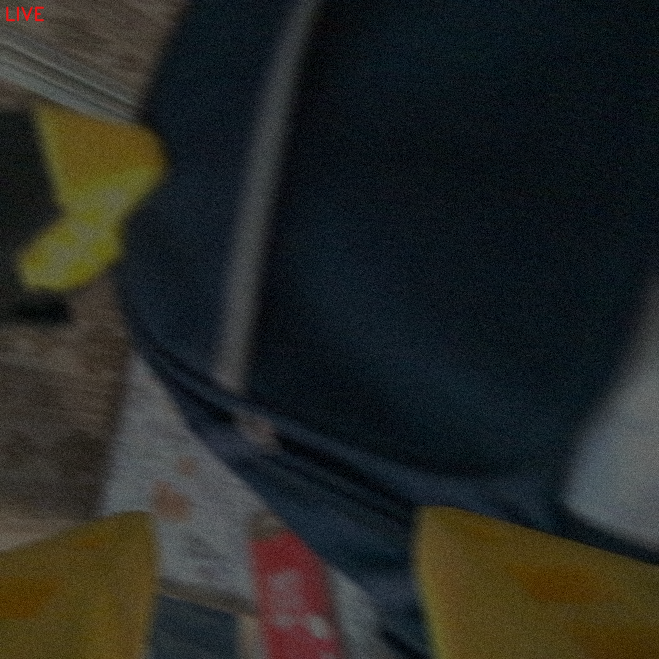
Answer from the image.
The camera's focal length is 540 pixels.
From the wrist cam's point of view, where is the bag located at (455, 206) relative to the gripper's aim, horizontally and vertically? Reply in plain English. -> I'd say 0.044 metres right and 0.042 metres up.
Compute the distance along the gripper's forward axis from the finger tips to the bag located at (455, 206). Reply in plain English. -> 0.067 metres or so.
